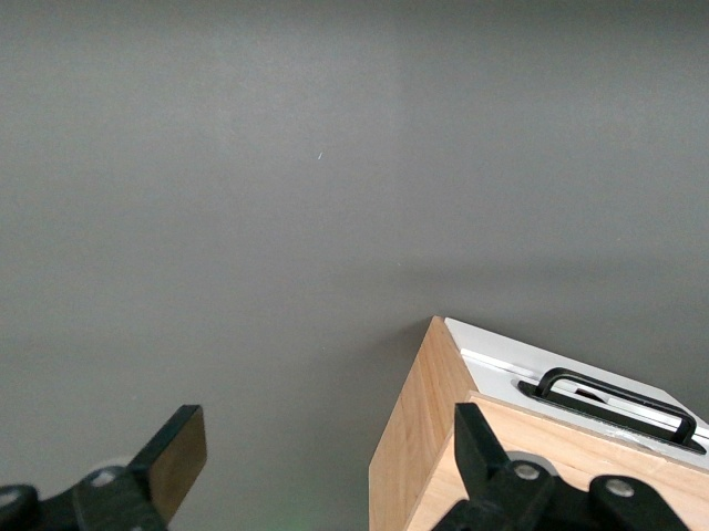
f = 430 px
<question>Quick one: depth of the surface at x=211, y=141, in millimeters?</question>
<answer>527</answer>
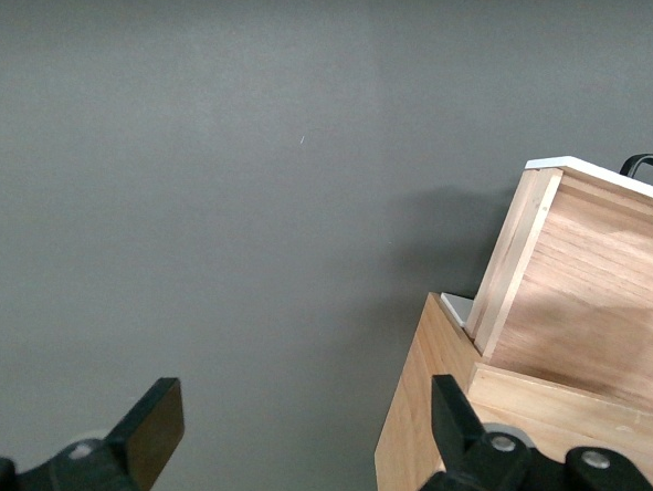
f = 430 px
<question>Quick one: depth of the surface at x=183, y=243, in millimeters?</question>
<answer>563</answer>
